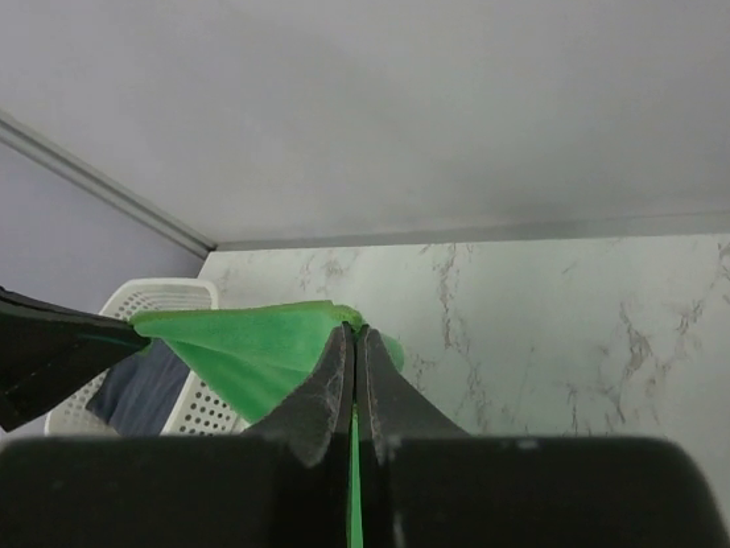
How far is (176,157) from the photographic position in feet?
1.911

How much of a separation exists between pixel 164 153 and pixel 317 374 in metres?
0.550

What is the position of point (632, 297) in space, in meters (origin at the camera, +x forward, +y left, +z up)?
(0.345, -0.180, -0.016)

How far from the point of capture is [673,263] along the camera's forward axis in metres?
0.339

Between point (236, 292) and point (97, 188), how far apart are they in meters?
0.267

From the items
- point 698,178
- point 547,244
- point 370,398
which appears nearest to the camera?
point 370,398

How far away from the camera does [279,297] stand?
0.628 m

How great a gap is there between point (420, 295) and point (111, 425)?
1.657ft

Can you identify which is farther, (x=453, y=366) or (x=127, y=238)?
(x=127, y=238)

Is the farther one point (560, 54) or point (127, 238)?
point (127, 238)

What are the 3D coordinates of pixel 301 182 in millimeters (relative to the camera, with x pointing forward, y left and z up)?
(528, 65, 93)

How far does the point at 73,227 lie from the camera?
74.5 cm

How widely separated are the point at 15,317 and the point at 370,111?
0.261 m

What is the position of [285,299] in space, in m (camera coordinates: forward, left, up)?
(0.618, 0.094, -0.030)

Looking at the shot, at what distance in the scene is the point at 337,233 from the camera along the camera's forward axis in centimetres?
61.3

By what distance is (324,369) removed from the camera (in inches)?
4.41

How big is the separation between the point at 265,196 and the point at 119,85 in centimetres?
18.6

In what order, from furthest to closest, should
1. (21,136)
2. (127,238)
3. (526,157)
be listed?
(127,238) → (21,136) → (526,157)

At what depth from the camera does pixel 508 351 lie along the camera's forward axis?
38.8 centimetres

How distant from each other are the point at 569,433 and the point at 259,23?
1.099ft

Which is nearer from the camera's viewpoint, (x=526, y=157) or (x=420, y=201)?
(x=526, y=157)

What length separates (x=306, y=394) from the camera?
0.097 m

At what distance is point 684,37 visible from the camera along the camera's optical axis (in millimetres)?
240
